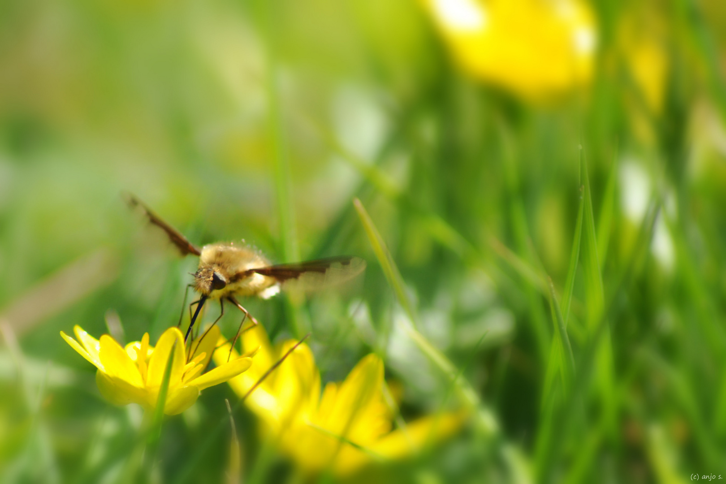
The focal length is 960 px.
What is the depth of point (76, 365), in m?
0.11
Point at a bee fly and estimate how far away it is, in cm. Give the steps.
Location: (248, 270)
Endpoints: (127, 202), (356, 274)
Apparent span = √((356 − 127)² + (274 − 202)²) = 240 px
Real span ≈ 2.3 cm
Distance = focal length × real span ÷ apparent span = 960 × 2.3 ÷ 240 = 9.2 cm
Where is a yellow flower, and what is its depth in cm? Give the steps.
Location: (330, 413)
Endpoints: (214, 356), (421, 445)
Apparent span = √((421 − 214)² + (445 − 356)²) = 225 px
Real span ≈ 2.1 cm
Distance = focal length × real span ÷ apparent span = 960 × 2.1 ÷ 225 = 9.0 cm
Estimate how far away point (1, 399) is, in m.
0.10
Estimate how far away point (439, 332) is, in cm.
12.1
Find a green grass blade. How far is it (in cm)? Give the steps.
Location: (595, 297)
Endpoints: (580, 149), (613, 430)
Apparent span = √((613 − 580)² + (430 − 149)²) = 283 px
Real span ≈ 2.8 cm
Distance = focal length × real span ÷ apparent span = 960 × 2.8 ÷ 283 = 9.5 cm
